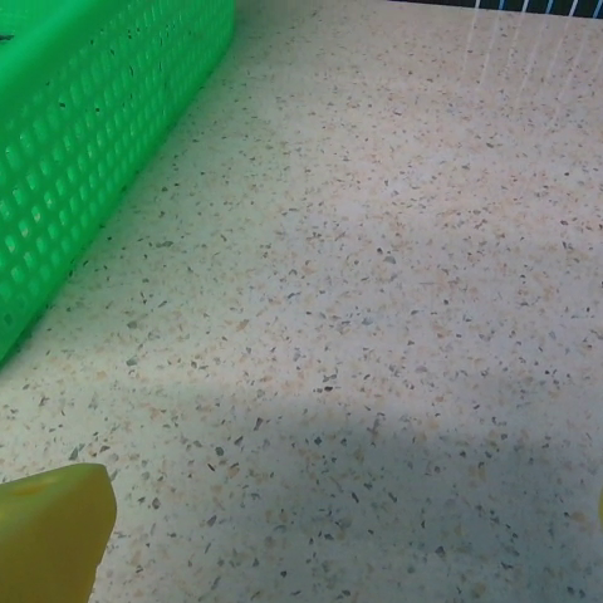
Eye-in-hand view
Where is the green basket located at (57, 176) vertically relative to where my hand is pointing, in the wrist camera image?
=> Up 3.8 cm.
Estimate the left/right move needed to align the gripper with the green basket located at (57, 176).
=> Left 10.4 cm.
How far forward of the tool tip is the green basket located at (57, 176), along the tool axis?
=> About 10.5 cm.
